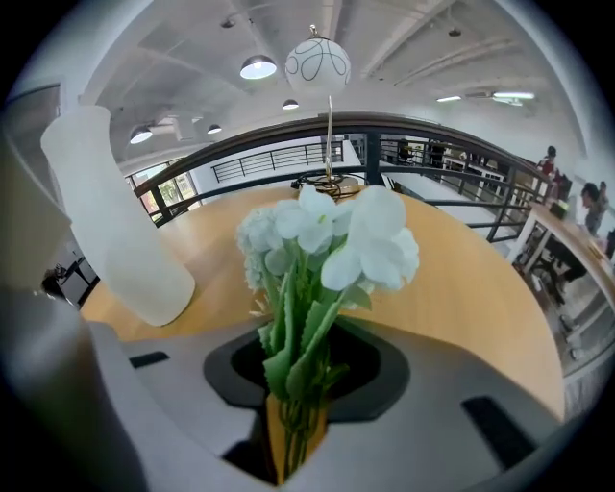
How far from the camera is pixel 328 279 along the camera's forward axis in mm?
77

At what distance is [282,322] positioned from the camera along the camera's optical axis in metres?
0.079

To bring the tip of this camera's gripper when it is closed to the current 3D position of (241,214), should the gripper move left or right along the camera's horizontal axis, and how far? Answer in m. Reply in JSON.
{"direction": "left", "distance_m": 0.152}

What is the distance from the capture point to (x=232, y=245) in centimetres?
22.7

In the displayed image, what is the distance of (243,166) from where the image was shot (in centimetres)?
539.7

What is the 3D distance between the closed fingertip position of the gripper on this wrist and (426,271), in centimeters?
14.1

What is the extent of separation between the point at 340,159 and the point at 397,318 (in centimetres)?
631.0

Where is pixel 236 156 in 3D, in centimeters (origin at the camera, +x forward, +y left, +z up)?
(487.4, 276.9, 352.1)

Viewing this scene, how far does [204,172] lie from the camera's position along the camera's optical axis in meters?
4.863

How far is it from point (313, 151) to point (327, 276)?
6161mm

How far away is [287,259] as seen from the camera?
8.9cm

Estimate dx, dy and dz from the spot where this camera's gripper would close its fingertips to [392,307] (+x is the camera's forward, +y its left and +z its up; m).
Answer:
(0.005, -0.083, -0.003)

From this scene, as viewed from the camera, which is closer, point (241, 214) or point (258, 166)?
point (241, 214)

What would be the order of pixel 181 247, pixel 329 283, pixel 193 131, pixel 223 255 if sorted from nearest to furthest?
pixel 329 283, pixel 223 255, pixel 181 247, pixel 193 131

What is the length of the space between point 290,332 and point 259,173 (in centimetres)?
673.3

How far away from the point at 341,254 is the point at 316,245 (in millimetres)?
15

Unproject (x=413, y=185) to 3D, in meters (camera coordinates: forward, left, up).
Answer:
(2.982, -2.663, 1.475)

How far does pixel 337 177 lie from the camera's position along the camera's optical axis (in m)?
0.372

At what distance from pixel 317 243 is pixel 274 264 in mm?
31

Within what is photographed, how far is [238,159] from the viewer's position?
16.082 feet

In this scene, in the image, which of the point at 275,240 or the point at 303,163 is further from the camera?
the point at 303,163

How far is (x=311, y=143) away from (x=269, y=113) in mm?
1883

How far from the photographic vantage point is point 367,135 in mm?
491

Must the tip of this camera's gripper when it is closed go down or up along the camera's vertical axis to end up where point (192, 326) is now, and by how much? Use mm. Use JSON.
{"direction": "down", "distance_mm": 32}

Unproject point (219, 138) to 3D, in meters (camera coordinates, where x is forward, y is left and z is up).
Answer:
(4.227, 3.283, 3.999)

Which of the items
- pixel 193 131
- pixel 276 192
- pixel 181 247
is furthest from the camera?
pixel 193 131

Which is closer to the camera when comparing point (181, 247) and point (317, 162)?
point (181, 247)
